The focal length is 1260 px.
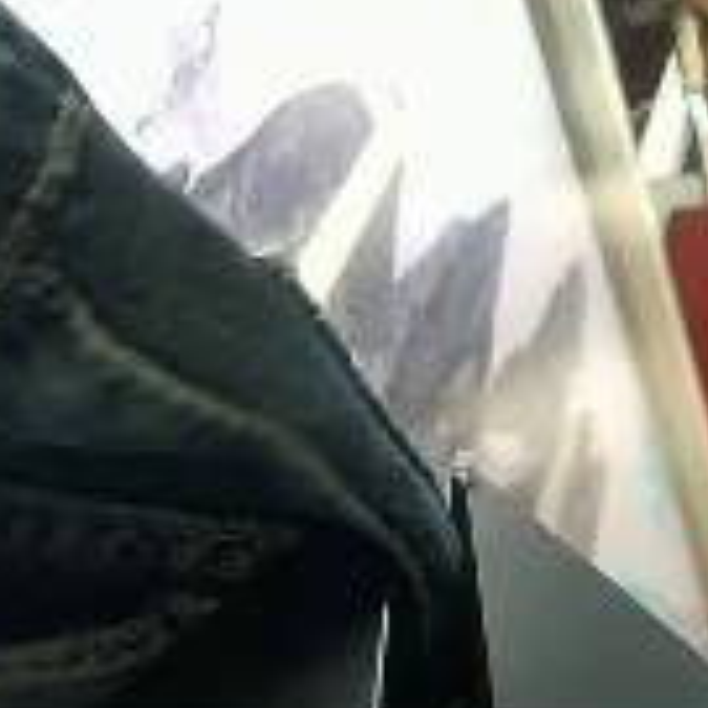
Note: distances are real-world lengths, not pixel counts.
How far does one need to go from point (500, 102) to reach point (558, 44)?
0.457 ft

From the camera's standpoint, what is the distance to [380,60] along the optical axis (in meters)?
0.721

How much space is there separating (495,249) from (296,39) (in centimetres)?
29.1

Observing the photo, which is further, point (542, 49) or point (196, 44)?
point (542, 49)

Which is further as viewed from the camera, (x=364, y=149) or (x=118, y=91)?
(x=364, y=149)

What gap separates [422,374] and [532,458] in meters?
0.204

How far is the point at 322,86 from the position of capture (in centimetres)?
65.7

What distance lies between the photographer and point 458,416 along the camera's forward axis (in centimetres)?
81.4

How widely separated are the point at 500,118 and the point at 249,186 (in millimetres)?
353

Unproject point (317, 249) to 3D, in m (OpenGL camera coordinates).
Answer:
(-0.019, 0.054, -0.649)

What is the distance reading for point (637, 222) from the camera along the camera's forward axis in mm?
1166

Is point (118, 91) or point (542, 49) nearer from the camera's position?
point (118, 91)

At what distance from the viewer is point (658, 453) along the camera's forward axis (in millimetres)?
1270

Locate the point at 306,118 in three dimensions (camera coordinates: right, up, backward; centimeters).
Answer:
(-2.4, 12.1, -64.2)

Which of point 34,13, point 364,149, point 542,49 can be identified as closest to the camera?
point 34,13

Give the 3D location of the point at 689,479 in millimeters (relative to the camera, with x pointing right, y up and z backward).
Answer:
(362, -136, -1353)

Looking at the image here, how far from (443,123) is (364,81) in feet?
0.366

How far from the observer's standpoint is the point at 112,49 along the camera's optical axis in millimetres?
504

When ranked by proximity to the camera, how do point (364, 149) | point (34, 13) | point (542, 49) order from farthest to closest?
point (542, 49)
point (364, 149)
point (34, 13)

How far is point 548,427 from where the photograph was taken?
0.969 metres

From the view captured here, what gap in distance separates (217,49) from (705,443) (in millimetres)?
949

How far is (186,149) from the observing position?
21.52 inches

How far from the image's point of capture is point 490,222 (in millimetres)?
870
